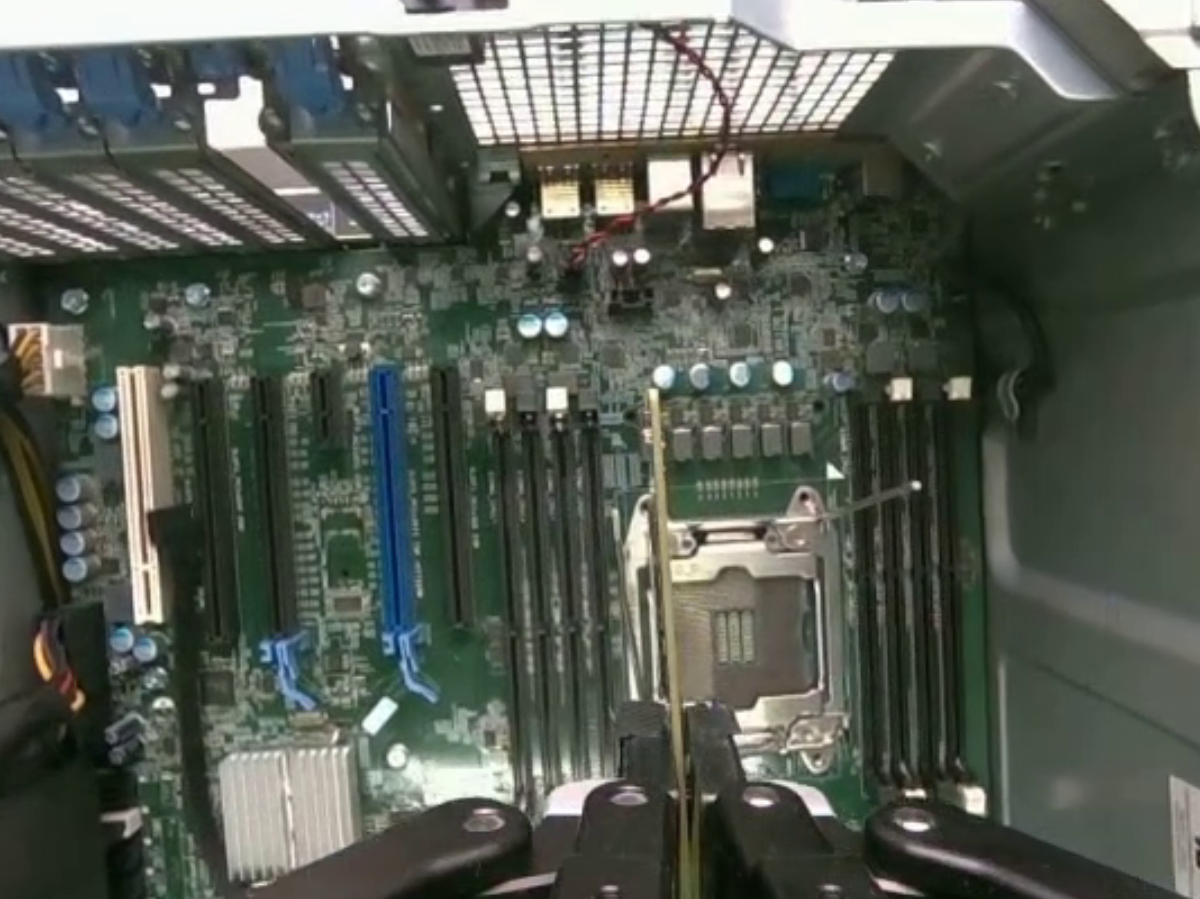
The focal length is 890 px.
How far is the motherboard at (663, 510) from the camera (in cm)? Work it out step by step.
True size ≈ 31.0 cm
Edges: (101, 599), (976, 461)
Apparent size = √((976 - 101)² + (599 - 461)²) = 886 px
Distance = focal length × true size / apparent size = 890 × 31.0 / 886 = 31.1 cm
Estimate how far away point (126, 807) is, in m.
0.305
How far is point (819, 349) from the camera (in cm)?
31.3
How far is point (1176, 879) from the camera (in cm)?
22.0
